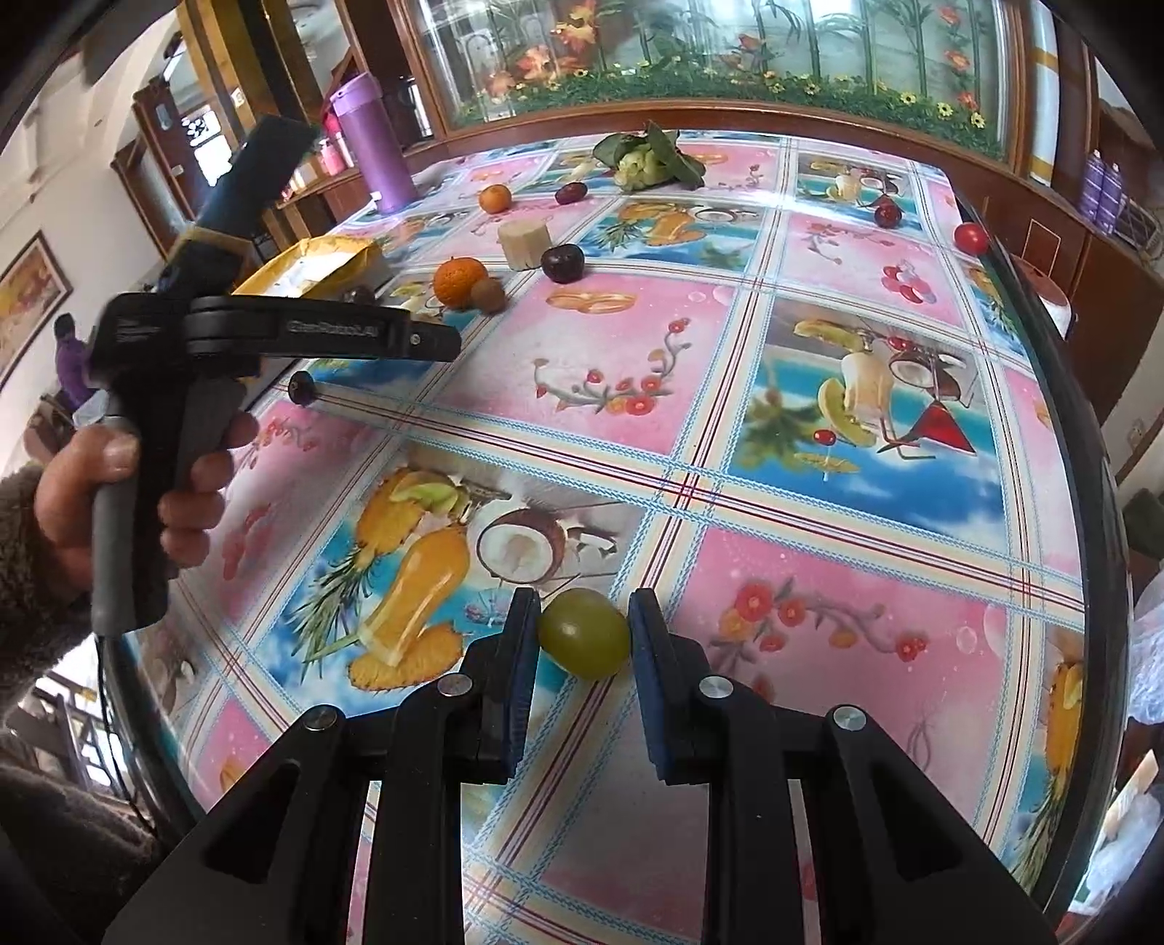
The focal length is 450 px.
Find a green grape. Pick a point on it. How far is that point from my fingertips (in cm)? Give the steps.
Where the fingertips would meet: pixel (582, 608), depth ~ 12.9 cm
Green grape: pixel (584, 634), depth ~ 11.0 cm
Forward = object depth - fingertip depth = 11.0 - 12.9 = -1.9 cm
Right of the fingertips ~ 0.0 cm
Down from the fingertips ~ 0.2 cm
Distance = sqrt(forward**2 + right**2 + down**2) = sqrt((-1.9)**2 + 0.0**2 + 0.2**2) = 1.9 cm
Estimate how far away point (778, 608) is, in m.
0.12
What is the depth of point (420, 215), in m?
0.44
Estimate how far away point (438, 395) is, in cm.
21.6
